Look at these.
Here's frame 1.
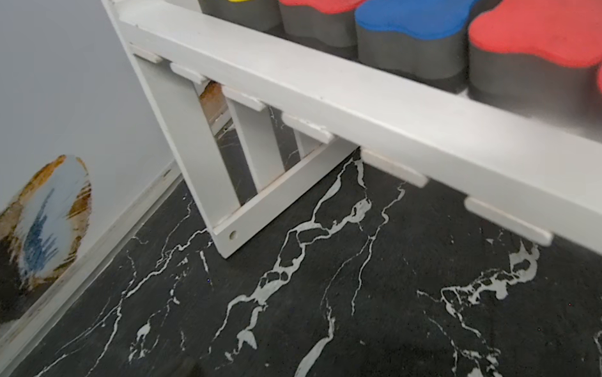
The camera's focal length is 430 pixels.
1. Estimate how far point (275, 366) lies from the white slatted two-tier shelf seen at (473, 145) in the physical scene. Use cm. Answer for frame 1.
17.0
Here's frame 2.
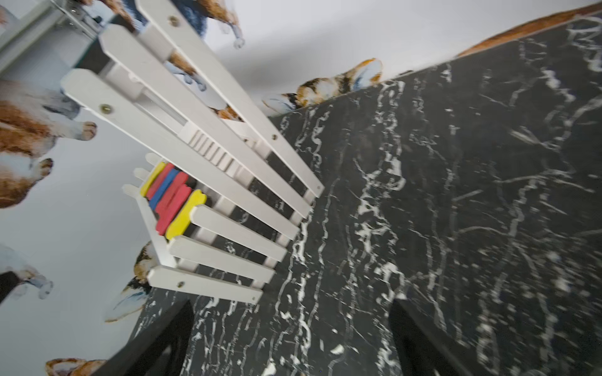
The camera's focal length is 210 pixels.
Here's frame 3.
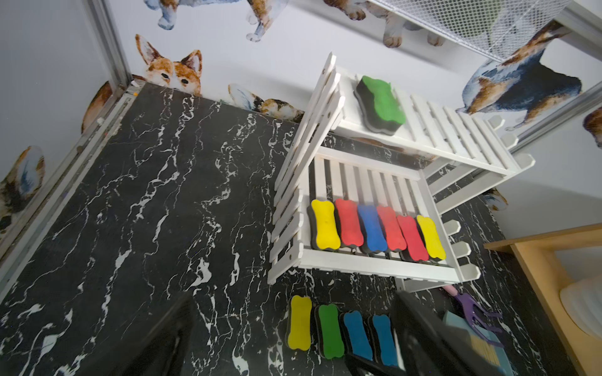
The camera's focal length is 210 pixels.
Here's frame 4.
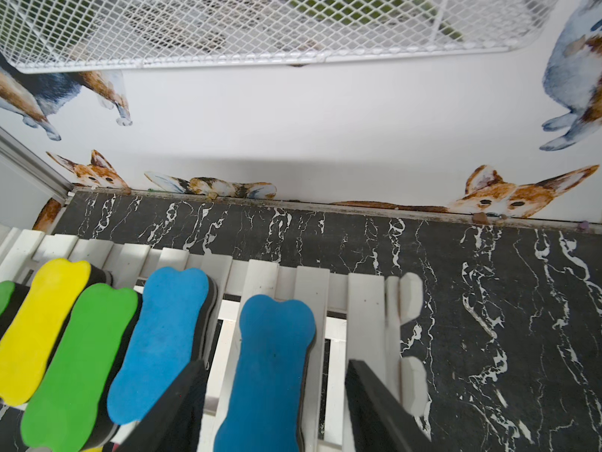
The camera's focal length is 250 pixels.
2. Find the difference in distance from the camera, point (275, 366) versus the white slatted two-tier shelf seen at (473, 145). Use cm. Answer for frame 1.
13.9
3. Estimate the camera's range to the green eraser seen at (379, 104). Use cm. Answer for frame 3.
22.2
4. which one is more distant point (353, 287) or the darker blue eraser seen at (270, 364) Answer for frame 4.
point (353, 287)
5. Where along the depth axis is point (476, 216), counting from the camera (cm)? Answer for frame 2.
22.9
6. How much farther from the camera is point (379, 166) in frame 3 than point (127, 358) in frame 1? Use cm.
17.0
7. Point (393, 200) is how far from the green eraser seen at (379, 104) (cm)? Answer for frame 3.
22.6
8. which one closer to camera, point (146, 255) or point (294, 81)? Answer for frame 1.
point (294, 81)
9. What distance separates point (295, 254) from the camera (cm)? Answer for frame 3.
25.9
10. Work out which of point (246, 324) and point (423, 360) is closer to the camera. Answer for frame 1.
point (423, 360)
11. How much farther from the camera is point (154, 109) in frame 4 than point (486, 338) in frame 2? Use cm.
20.2
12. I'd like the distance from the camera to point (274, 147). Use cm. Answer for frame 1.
28.0
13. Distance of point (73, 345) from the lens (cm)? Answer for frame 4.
12.0
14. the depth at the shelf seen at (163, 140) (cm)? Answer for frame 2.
18.6
